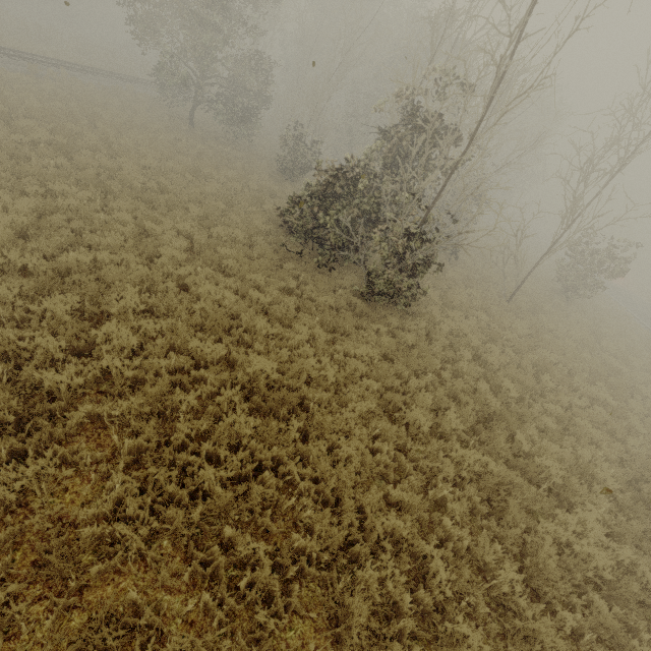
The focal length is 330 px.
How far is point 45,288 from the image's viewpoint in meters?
6.44

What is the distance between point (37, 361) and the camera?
5.13 m

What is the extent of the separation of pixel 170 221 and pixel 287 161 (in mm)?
12539

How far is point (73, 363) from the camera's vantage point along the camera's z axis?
511cm

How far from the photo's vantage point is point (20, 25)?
29250 mm

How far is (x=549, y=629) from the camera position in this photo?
4277 mm

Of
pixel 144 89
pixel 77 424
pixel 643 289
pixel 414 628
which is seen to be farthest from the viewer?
pixel 643 289

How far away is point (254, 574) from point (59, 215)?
31.5 ft

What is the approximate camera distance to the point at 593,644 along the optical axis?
4770 millimetres

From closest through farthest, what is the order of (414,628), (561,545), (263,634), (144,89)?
(263,634), (414,628), (561,545), (144,89)

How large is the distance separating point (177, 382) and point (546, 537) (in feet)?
23.0

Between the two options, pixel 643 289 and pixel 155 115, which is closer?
pixel 155 115

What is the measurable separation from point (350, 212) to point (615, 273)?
18.3 meters

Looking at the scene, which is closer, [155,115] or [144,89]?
[155,115]

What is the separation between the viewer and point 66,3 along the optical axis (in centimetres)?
522

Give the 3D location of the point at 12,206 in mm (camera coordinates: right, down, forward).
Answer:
(-8040, -3046, 8367)

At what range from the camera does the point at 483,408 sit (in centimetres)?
863

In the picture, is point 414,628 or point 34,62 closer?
point 414,628

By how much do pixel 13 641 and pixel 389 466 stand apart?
516 centimetres

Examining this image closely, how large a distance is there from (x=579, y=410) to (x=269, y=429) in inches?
387
